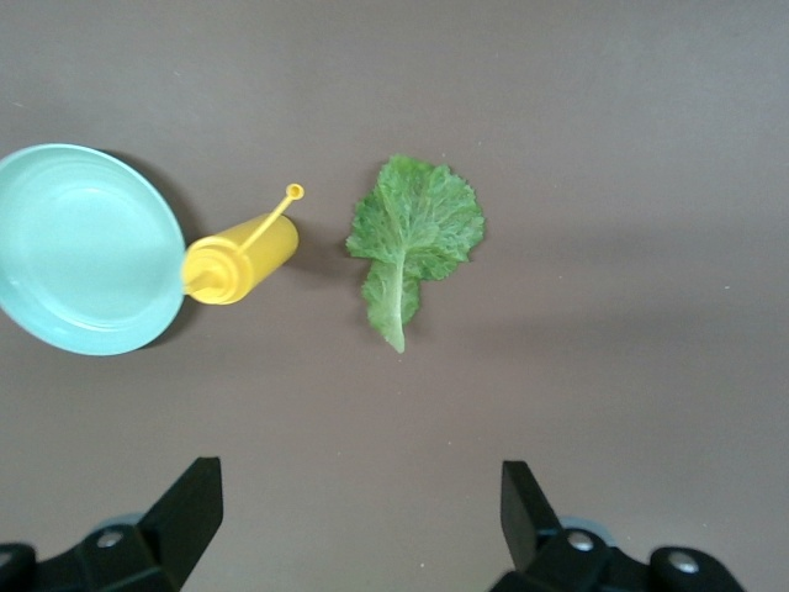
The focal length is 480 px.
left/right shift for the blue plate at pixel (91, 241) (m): 0.28 left
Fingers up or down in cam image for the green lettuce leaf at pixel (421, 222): up
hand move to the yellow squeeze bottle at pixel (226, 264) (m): 0.10 left, 0.06 up, 0.15 forward
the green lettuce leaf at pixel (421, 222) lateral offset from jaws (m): 0.03 right
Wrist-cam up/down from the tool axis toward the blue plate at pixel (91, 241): up
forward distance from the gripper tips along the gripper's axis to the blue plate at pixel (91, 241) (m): 0.30
